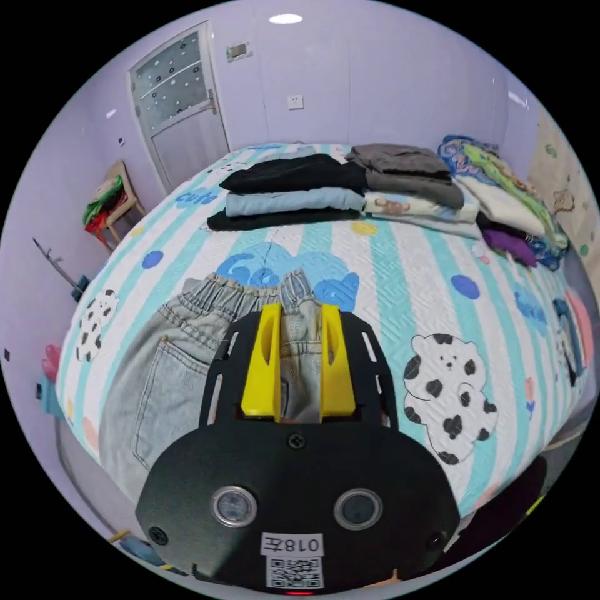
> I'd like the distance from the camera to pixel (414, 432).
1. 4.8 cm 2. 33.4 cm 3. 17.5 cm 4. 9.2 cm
3
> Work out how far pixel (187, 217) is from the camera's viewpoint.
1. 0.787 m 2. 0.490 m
2
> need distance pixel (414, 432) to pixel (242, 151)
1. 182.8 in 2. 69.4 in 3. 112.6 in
2
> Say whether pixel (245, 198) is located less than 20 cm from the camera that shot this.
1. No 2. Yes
1
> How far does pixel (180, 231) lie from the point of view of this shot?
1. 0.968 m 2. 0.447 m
2
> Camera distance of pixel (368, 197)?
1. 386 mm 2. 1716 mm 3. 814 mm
1
